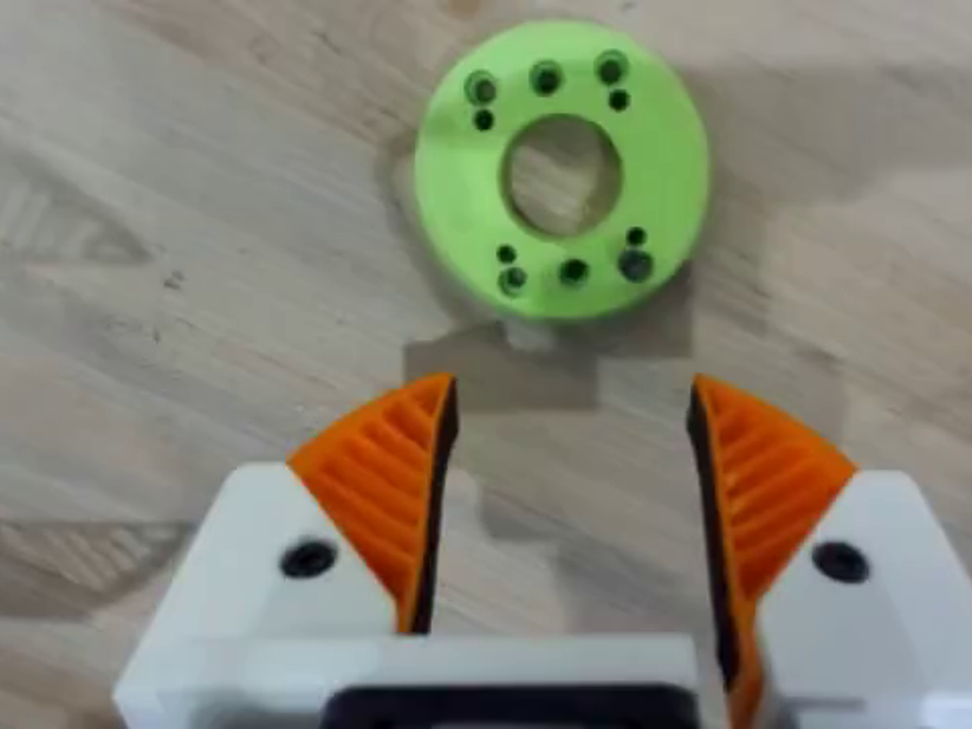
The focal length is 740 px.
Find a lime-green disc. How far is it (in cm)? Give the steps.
Position in the image: (555, 69)
Opposite edges: (416, 171), (707, 171)
Size in the image = 707 − 416 = 291 px
Real size ≈ 8.7 cm
Distance from the camera = focal length × real size / size in the image = 740 × 8.7 / 291 = 22.1 cm
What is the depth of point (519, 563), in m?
0.280
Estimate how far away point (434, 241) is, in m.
0.225
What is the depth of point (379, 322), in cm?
25.0
